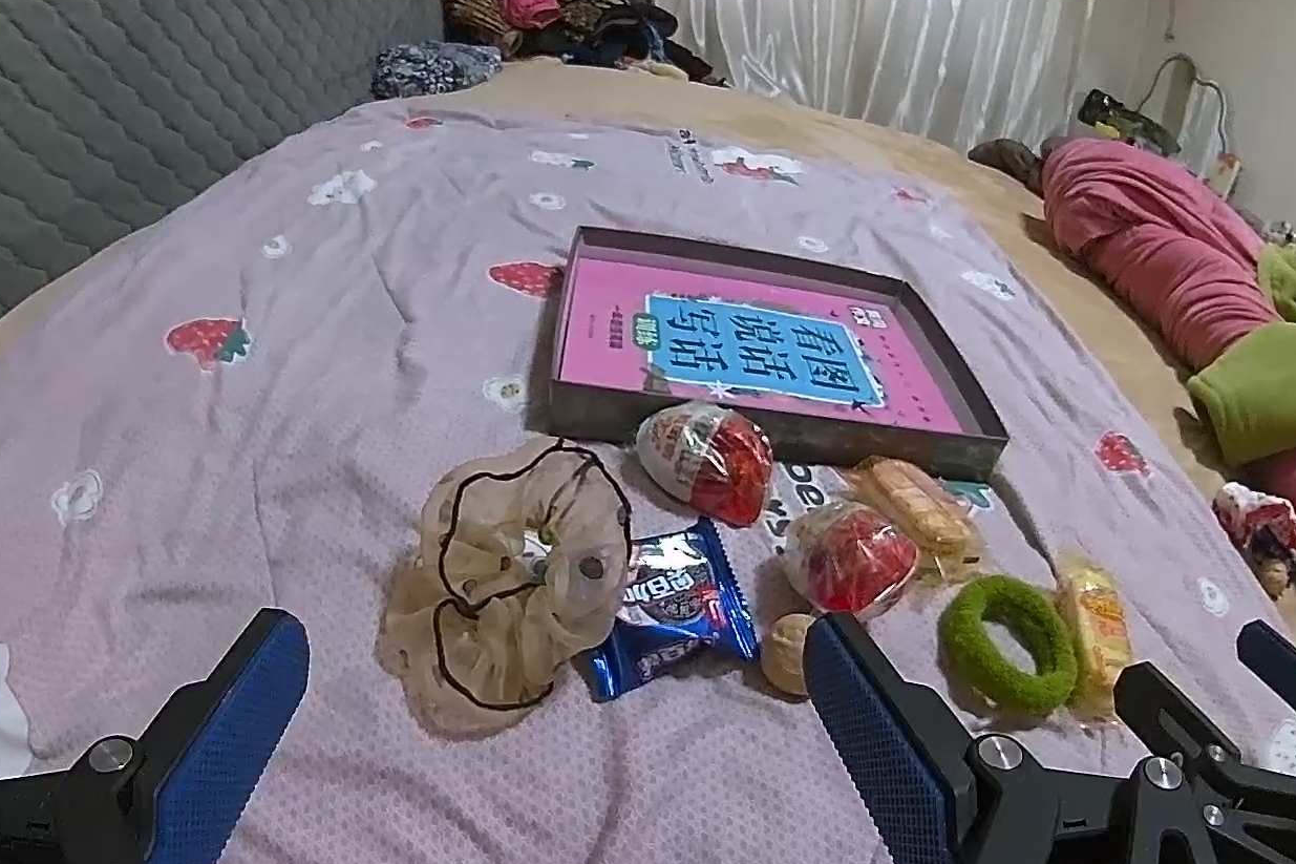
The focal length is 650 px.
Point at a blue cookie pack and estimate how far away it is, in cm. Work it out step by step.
Pixel: (678, 610)
Edge pixels: (639, 538), (674, 667)
Span in pixels = √((674 - 639)² + (667 - 538)²) = 134 px
Real span ≈ 5.7 cm
Depth = focal length × real span / span in pixels = 650 × 5.7 / 134 = 27.6 cm
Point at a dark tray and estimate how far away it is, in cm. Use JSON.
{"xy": [951, 363], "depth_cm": 44.2}
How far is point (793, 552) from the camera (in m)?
0.277
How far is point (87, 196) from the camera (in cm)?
50.3
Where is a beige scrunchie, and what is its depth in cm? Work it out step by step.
Pixel: (515, 594)
Edge pixels: (454, 737), (560, 442)
Span in pixels = √((560 - 454)² + (737 - 442)²) = 313 px
Real span ≈ 12.0 cm
Depth = focal length × real span / span in pixels = 650 × 12.0 / 313 = 24.9 cm
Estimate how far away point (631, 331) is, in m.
0.462
